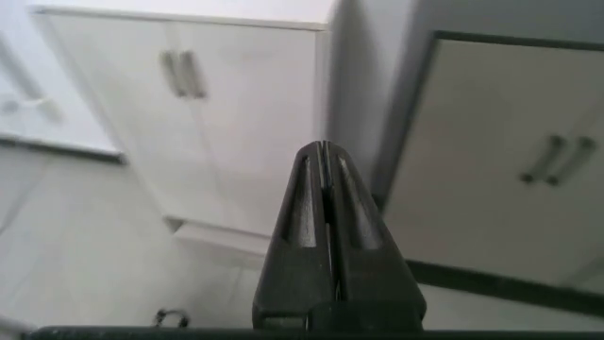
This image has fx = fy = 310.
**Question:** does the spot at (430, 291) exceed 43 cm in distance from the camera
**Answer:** Yep.

